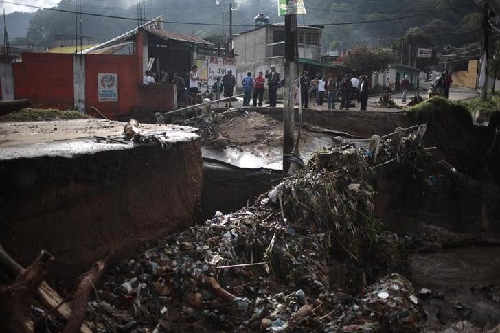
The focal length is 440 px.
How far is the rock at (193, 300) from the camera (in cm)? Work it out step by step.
Edge pixels: (186, 299), (202, 299)
Actual span ≈ 14.2 cm
Span in the image = 202 − 186 = 16 px
Depth = focal length × actual span ÷ span in the image = 440 × 14.2 ÷ 16 = 390.5 cm
